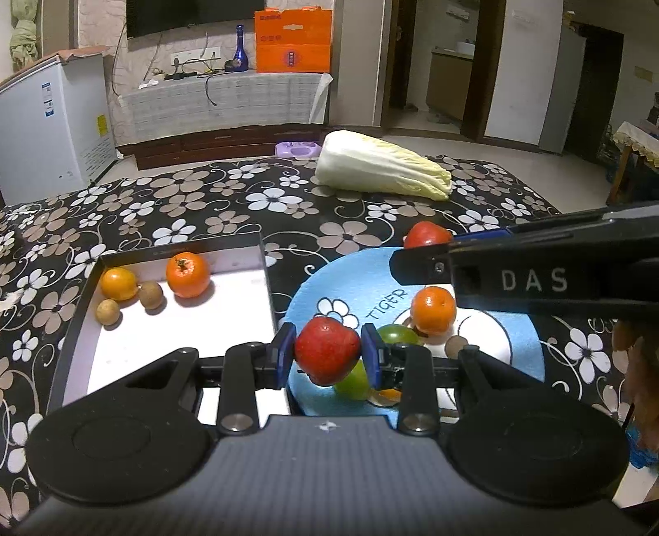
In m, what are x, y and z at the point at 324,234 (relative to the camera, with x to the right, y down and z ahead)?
(-0.005, -0.029, 0.363)

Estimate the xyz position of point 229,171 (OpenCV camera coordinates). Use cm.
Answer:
(-17.3, -15.2, 50.0)

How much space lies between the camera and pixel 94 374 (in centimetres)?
19.1

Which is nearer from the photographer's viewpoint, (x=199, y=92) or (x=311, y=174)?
(x=311, y=174)

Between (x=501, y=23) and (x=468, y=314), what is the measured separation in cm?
276.5

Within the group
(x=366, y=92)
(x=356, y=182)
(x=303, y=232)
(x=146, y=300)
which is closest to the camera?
(x=146, y=300)

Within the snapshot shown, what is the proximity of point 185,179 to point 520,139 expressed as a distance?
3.102m

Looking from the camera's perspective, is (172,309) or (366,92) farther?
(366,92)

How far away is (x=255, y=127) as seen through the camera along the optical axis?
1.620 metres

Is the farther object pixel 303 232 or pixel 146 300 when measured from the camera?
pixel 303 232

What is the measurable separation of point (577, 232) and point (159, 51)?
91.04 inches

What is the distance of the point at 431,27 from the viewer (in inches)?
101.86

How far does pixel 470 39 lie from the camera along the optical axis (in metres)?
2.658

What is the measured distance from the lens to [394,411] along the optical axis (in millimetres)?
191

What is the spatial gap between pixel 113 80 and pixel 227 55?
85.3cm

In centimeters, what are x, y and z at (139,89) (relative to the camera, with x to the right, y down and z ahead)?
(-109.5, -97.8, 132.7)

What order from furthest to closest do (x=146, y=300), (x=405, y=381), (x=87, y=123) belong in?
(x=87, y=123) > (x=146, y=300) > (x=405, y=381)

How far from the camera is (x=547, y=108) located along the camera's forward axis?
2.248 m

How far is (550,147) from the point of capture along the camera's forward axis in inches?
101.41

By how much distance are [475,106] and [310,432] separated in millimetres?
2957

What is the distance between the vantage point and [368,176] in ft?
1.372

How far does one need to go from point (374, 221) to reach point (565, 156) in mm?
3857

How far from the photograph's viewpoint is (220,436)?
57 mm
